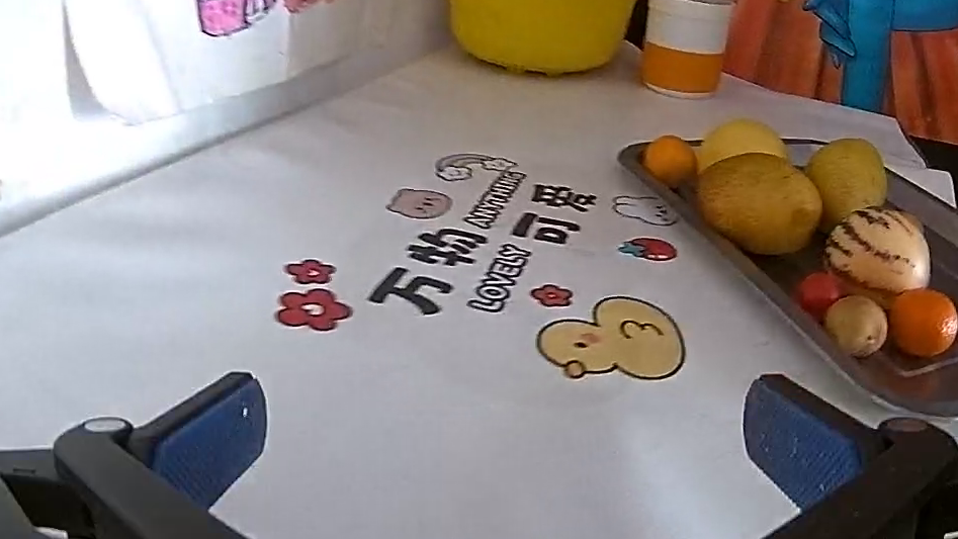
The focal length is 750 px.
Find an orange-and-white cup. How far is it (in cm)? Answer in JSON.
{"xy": [687, 28], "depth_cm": 65.2}
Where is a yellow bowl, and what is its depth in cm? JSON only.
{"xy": [524, 19], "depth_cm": 64.5}
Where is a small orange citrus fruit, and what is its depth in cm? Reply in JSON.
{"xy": [923, 321], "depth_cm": 29.5}
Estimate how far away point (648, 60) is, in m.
0.69
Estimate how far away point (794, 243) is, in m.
0.37
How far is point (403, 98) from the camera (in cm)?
58.9
